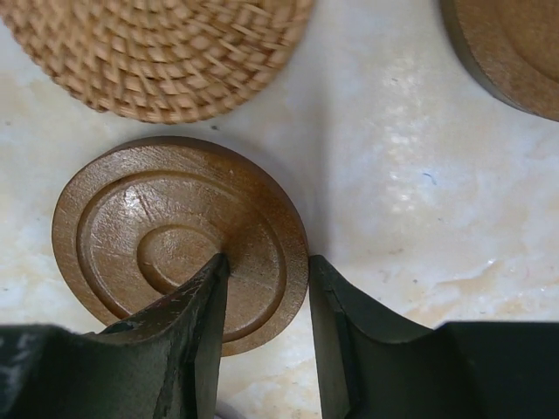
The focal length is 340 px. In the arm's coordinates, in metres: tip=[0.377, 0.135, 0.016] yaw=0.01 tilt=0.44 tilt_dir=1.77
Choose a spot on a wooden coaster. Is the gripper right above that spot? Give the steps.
Wooden coaster: at (163, 202)
Where the gripper would land: (270, 258)
Offset right in the image: about -0.042 m
Offset up in the image: about 0.026 m
Image right, in the arm's axes = (cos(yaw), sin(yaw)) = (cos(0.01), sin(0.01)) = (1.000, 0.010)
Image up, in the arm's axes = (-sin(yaw), cos(yaw)) = (-0.010, 1.000)
Move = offset right * image right + offset up * image up = -0.042 * (1.000, 0.010) + 0.026 * (-0.010, 1.000) = (-0.042, 0.026) m
New position = tip + move = (0.377, 0.135) + (-0.042, 0.026) = (0.335, 0.161) m
Distance to move = sqrt((-0.042)^2 + 0.026^2) = 0.049 m
Lined up (within 0.02 m)? 0.049 >= 0.02, so no
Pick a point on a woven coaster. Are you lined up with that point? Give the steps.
Woven coaster: at (169, 61)
Where the gripper would land: (270, 258)
Offset right in the image: about -0.032 m
Offset up in the image: about 0.078 m
Image right, in the arm's axes = (cos(yaw), sin(yaw)) = (cos(0.01), sin(0.01)) = (1.000, 0.010)
Image up, in the arm's axes = (-sin(yaw), cos(yaw)) = (-0.010, 1.000)
Move = offset right * image right + offset up * image up = -0.032 * (1.000, 0.010) + 0.078 * (-0.010, 1.000) = (-0.033, 0.078) m
New position = tip + move = (0.377, 0.135) + (-0.033, 0.078) = (0.344, 0.213) m
Distance to move = sqrt((-0.033)^2 + 0.078^2) = 0.085 m
Lined up (within 0.02 m)? 0.085 >= 0.02, so no
